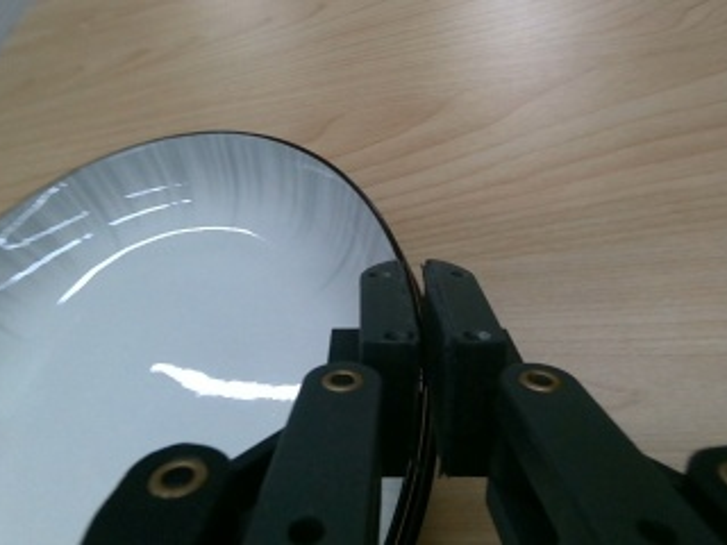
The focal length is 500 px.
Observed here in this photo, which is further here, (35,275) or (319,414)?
(35,275)

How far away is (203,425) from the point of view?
0.159 m

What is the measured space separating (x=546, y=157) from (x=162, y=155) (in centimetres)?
14.1

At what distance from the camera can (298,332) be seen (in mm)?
161

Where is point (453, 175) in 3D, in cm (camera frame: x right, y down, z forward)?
(3.5, -3.8, 19.2)

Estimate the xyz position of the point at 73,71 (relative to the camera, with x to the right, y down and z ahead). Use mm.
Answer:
(-190, -132, 325)

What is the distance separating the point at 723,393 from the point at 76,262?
217 mm

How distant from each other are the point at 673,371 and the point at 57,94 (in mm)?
362

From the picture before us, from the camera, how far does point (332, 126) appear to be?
0.741ft

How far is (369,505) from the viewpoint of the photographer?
2.00 inches

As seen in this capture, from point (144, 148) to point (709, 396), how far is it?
193 millimetres

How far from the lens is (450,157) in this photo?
0.197 m

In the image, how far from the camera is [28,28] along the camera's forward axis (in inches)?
15.08

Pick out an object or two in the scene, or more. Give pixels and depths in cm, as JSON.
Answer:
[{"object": "plate", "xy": [141, 341], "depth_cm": 17.9}]

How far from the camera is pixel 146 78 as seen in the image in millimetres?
294

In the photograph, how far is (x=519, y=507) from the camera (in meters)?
0.069

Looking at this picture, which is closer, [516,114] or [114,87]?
[516,114]
